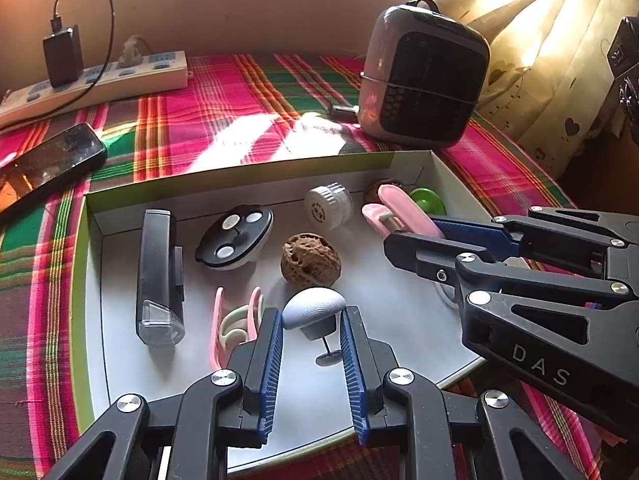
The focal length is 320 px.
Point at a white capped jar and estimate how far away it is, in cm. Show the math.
Position in the image: (328, 205)
Edge pixels: (307, 216), (350, 195)
Span in pixels = sqrt((350 - 307)^2 + (216 - 195)^2) = 48 px
Physical span ≈ 2.9 cm
Distance from the camera = focal length * physical span / span in pixels = 320 * 2.9 / 48 = 19.3 cm
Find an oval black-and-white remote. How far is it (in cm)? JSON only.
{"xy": [235, 236], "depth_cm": 16.1}
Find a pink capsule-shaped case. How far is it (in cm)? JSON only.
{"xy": [405, 205], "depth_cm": 15.0}
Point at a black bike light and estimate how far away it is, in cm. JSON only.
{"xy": [156, 277], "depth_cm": 12.8}
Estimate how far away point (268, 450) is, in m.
0.112
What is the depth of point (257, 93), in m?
0.320
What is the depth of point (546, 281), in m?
0.082
